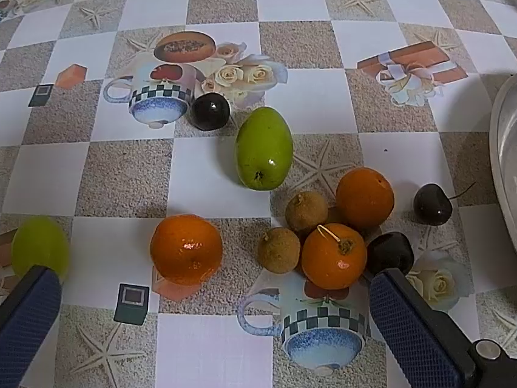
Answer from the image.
Name the smaller of the two real objects: the large green fruit @ (x=264, y=141) or the dark cherry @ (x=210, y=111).
Answer: the dark cherry
When the orange @ (x=186, y=242) is moved to the large green fruit @ (x=264, y=141), does it go right or left in the photo?
Answer: right
Is the orange @ (x=186, y=242) less than 9.3 centimetres wide from edge to edge? (Y/N)
Answer: Y
Which direction on screen, down or up, brings the dark cherry to the orange @ (x=186, y=242)?
Answer: down
As the frame is displayed, does the large green fruit @ (x=264, y=141) sit down or up from the orange @ (x=186, y=242)?
Answer: up
